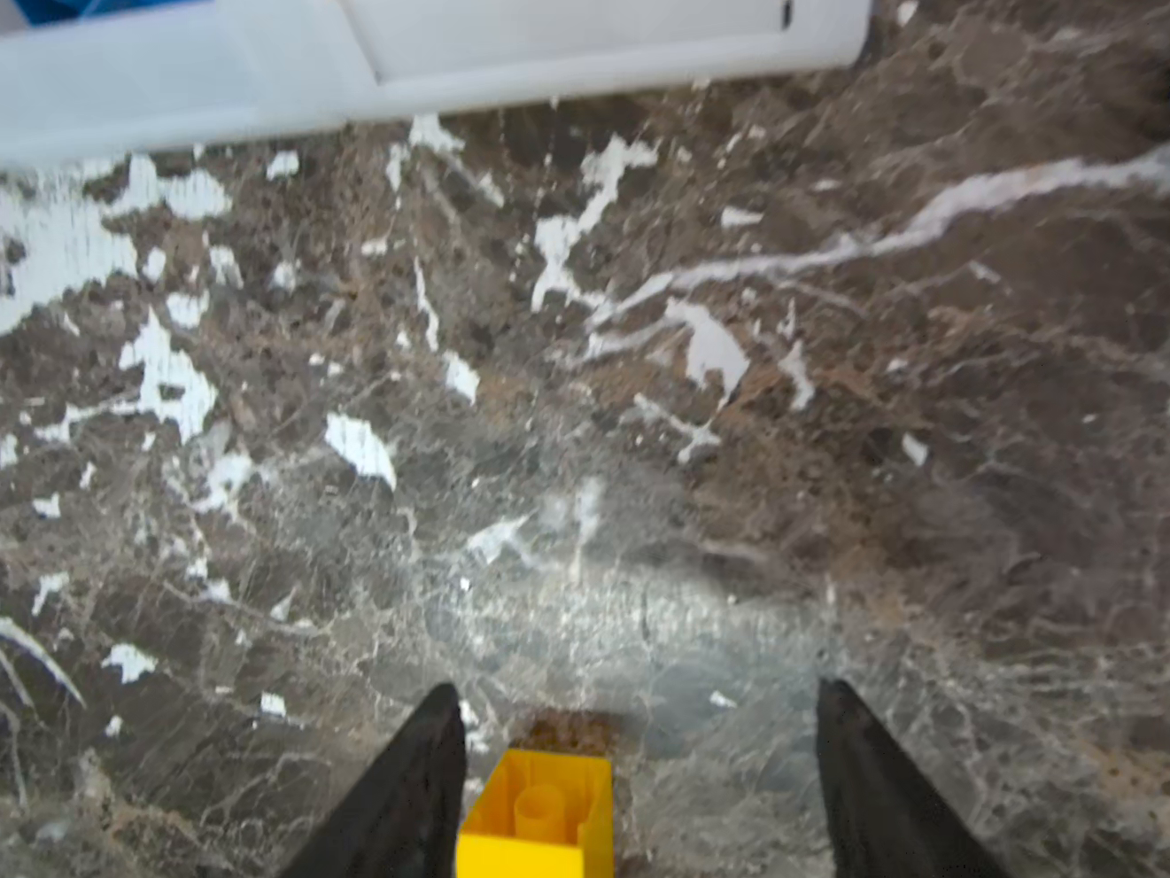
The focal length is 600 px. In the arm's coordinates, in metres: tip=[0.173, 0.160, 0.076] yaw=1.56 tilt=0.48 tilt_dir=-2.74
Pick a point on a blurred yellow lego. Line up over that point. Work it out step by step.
Blurred yellow lego: pixel (536, 828)
Spot straight below the gripper: (683, 568)
Offset right in the picture ≈ -0.032 m
Offset up in the picture ≈ -0.052 m
Picture right, in the arm's axes = (cos(yaw), sin(yaw)) = (cos(1.56), sin(1.56)) = (0.011, 1.000)
Picture up, in the arm's axes = (-sin(yaw), cos(yaw)) = (-1.000, 0.011)
Move = offset right × picture right + offset up × picture up = -0.032 × (0.011, 1.000) + (-0.052) × (-1.000, 0.011) = (0.052, -0.033) m
Goal = tip + move = (0.173, 0.160) + (0.052, -0.033) = (0.225, 0.127) m
Length of the move = √(0.052² + (-0.033)²) = 0.062 m
Lined up to begin with (within 0.02 m)? 0.062 ≥ 0.02, so no
